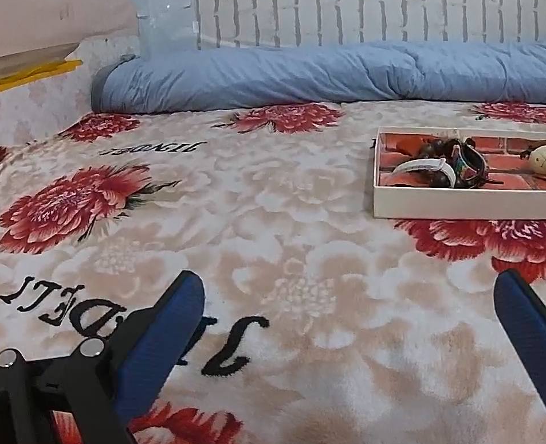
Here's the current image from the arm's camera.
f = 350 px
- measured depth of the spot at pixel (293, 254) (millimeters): 310
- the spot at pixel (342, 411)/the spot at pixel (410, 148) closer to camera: spot at pixel (342, 411)
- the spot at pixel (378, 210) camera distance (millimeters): 339
